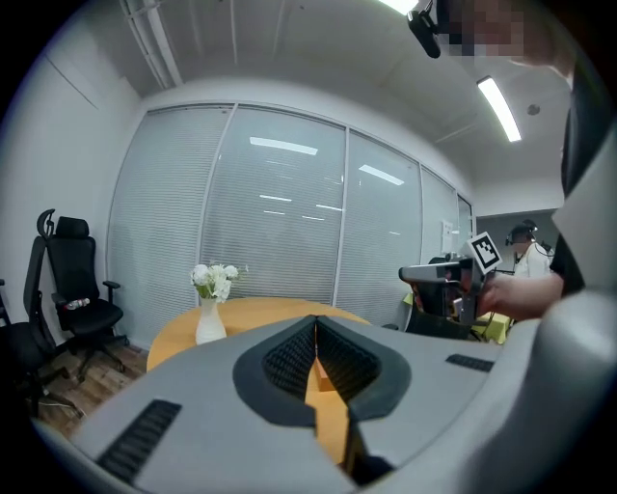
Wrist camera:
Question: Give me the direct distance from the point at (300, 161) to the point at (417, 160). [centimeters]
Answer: 156.4 centimeters

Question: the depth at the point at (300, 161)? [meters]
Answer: 1.123 meters

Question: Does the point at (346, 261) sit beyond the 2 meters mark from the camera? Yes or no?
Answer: no

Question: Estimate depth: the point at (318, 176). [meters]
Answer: 1.162 meters

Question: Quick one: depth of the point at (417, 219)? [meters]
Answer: 1.461 meters

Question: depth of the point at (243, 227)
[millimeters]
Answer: 1025 millimeters

